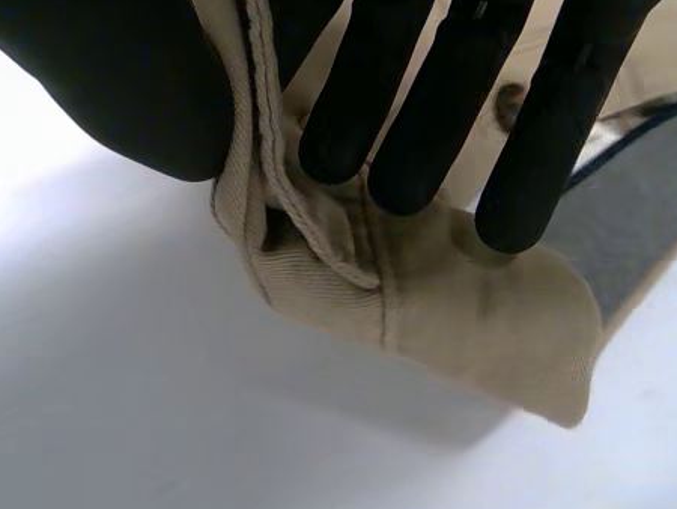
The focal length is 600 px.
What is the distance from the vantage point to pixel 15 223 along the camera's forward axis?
0.654 ft

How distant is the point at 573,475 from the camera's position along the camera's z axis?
221 mm

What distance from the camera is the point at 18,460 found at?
0.185 meters

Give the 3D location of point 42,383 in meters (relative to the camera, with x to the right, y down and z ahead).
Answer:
(-0.096, 0.042, 0.191)

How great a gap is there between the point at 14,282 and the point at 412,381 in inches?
5.55

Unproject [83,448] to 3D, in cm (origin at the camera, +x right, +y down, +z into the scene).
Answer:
(-8.2, 6.2, 19.0)

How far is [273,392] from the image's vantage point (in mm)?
204

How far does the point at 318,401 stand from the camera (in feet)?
0.678

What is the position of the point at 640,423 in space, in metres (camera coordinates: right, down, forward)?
(0.115, 0.065, 0.230)

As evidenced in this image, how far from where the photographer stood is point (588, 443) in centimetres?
22.4

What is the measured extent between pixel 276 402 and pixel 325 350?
2.5 centimetres

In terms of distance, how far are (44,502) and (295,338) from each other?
0.308ft

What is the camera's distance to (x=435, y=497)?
0.685 ft

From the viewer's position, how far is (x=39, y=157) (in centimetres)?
20.5

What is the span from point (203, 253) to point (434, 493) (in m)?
0.116

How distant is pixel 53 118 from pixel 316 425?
14.4 centimetres

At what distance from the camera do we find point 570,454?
222 millimetres

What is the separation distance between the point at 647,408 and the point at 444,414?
83 millimetres
